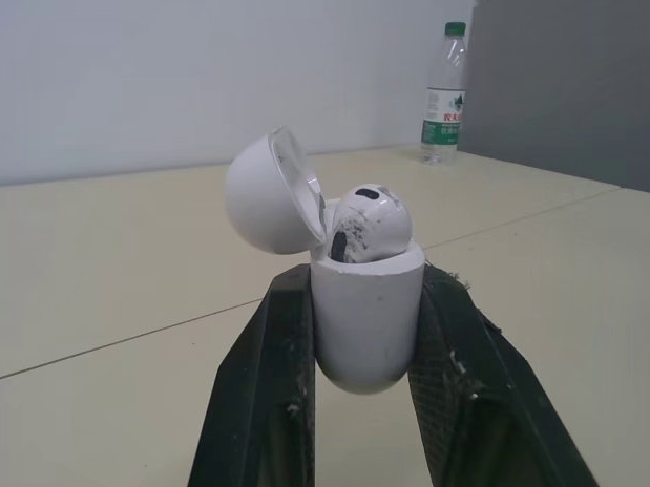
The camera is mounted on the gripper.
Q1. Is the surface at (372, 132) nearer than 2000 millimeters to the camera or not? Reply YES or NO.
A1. YES

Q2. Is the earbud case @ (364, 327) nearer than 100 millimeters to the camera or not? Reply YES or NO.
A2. YES

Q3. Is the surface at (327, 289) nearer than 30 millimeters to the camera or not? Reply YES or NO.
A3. NO

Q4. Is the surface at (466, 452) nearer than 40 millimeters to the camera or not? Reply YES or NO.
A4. NO

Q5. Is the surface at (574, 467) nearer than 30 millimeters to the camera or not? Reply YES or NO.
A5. NO

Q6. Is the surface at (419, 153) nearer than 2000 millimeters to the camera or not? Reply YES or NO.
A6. YES

